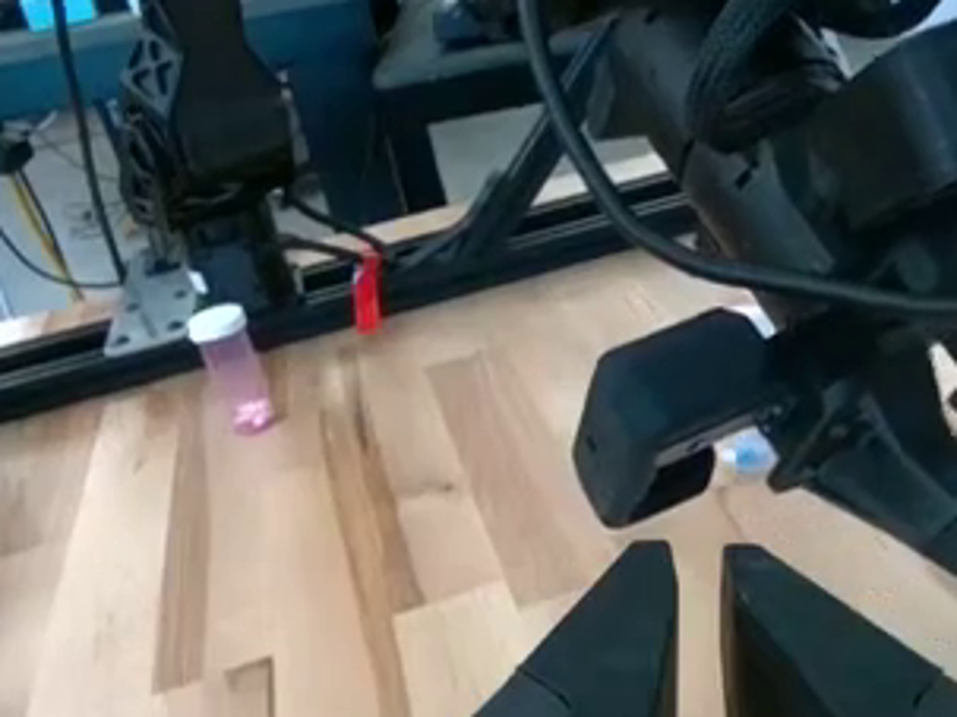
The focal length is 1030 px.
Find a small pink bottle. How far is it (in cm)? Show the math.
Pixel: (222, 339)
Opposite edges: (211, 307), (251, 434)
Size in pixels = sqrt((251 - 211)^2 + (434 - 307)^2) = 133 px
True size: about 6.8 cm
Distance = focal length * true size / size in pixels = 1030 * 6.8 / 133 = 52.7 cm
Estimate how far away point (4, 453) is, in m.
0.55
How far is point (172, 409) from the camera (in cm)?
55.9
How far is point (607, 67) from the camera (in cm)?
30.5
